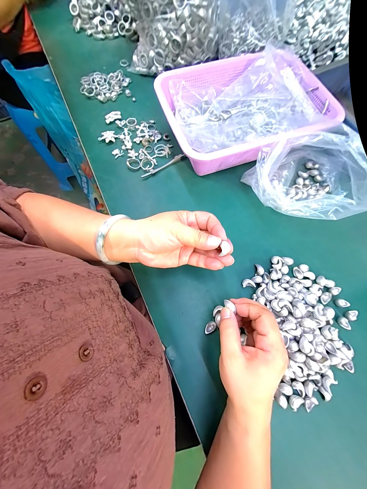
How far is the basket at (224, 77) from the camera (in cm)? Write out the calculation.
Edge pixels: (170, 128), (321, 83)
Real span ≈ 31.4 cm
Span in the image = √((321 - 170)² + (128 - 83)²) = 158 px
Focal length ≈ 180 px
Depth = focal length × real span / span in the image = 180 × 31.4 / 158 = 35.8 cm
